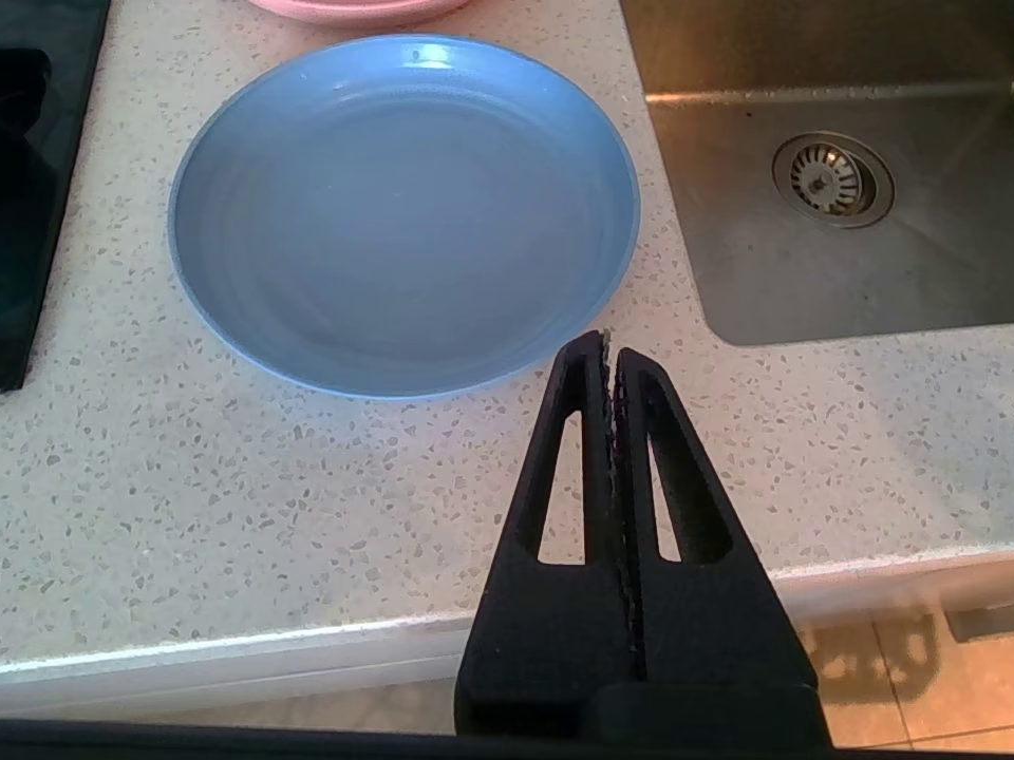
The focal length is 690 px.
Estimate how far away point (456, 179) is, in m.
0.317
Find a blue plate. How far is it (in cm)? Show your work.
Position in the image: (406, 196)
Endpoints: (169, 216), (638, 216)
Size in the image = 638 - 169 = 469 px
Physical size ≈ 19.2 cm
Distance = focal length * physical size / size in the image = 690 * 19.2 / 469 = 28.2 cm
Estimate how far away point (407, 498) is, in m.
0.252
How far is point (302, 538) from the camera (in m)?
0.243
